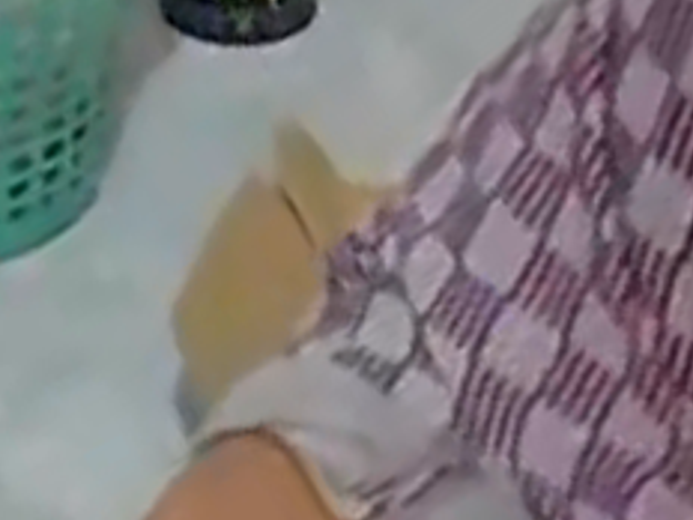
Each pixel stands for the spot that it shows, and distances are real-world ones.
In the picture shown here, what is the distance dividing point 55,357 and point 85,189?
112mm

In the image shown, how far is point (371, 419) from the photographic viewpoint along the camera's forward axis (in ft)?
1.05

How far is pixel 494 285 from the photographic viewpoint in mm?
319

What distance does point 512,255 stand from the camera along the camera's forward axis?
317 millimetres

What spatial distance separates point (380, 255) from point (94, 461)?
73.3 cm

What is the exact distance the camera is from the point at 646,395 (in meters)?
0.31

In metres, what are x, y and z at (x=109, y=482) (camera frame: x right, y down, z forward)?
(-0.121, 0.114, 1.056)

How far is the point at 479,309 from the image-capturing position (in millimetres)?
319

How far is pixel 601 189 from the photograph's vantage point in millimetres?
303

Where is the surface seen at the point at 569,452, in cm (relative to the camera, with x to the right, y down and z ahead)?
(3.3, 2.9, 31.9)

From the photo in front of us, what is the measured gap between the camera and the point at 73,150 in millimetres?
1060

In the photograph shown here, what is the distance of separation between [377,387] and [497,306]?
0.02m

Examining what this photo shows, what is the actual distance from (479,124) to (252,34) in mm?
955

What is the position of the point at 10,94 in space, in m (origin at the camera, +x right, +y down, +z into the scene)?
(-0.163, -0.081, 0.997)

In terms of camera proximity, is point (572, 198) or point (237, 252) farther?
point (237, 252)

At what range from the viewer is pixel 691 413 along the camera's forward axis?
311 mm

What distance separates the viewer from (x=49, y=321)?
45.34 inches

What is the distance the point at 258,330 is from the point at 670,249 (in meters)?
0.81

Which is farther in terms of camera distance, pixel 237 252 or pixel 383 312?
pixel 237 252
